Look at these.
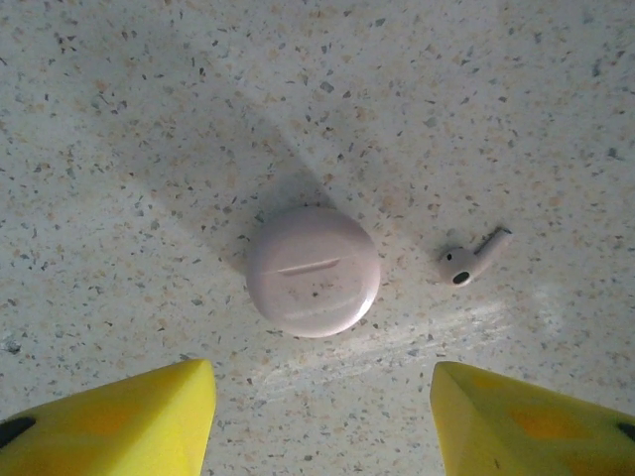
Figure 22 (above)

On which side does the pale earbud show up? right
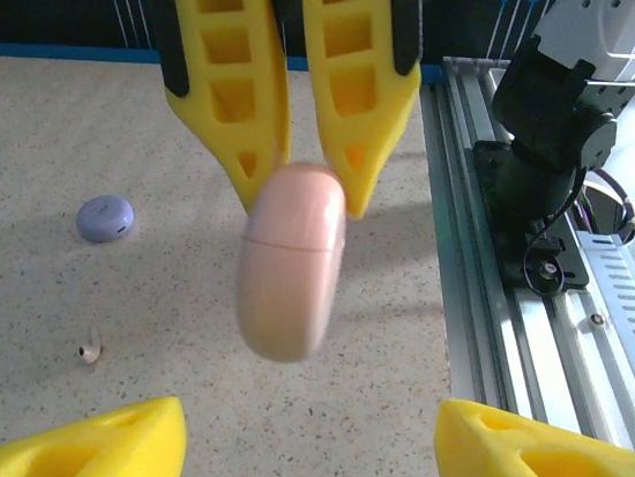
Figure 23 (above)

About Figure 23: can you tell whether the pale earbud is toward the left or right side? left
